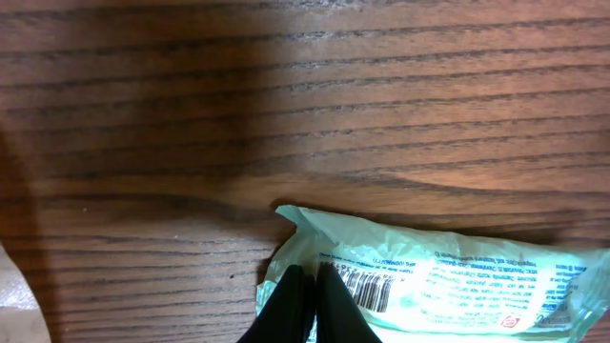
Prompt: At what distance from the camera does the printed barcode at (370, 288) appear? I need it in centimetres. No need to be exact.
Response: The printed barcode at (370, 288) sits about 9 cm away.

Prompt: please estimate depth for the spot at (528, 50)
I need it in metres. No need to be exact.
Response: I'd estimate 0.10 m.

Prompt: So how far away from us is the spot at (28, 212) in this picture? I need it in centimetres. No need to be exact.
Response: That's 8 cm.

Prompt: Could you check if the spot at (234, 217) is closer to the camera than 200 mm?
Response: yes

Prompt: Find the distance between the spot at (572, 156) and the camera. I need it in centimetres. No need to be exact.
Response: About 12 cm.

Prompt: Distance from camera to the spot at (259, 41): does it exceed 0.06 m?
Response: yes

